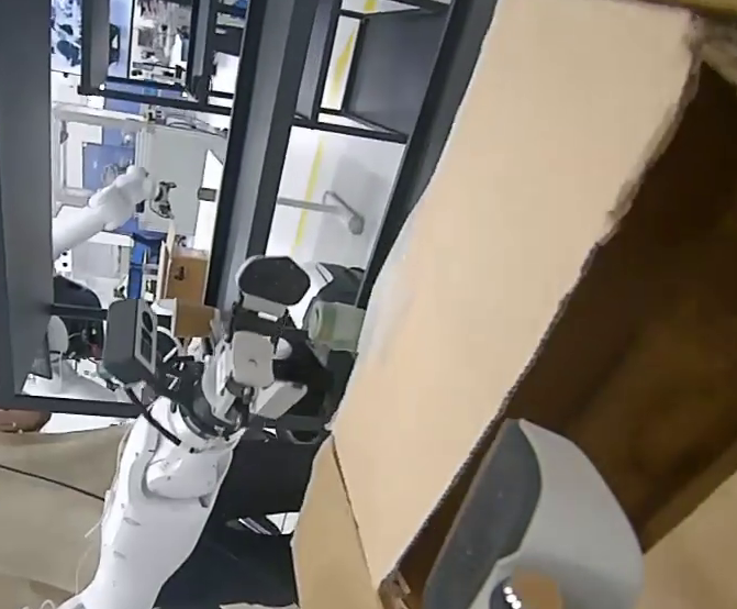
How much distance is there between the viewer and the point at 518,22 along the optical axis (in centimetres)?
21.0

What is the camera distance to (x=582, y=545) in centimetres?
8.1

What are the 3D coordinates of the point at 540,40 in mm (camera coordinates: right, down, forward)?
(54, -83, 197)

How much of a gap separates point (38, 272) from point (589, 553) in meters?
0.897

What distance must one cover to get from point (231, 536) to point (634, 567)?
36.45 inches

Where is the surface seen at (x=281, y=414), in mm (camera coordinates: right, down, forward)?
(-72, 95, 441)

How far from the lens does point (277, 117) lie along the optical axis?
2.136 ft

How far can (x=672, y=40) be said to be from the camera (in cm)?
15.1

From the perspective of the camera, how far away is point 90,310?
128.6 centimetres

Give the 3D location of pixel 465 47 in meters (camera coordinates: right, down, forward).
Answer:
(0.154, -0.420, 1.005)

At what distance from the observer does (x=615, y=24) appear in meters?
0.169

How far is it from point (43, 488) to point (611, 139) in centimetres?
94.3

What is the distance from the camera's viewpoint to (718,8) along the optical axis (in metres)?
0.142

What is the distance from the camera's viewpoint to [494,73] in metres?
0.219

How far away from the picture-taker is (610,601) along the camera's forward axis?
78 mm
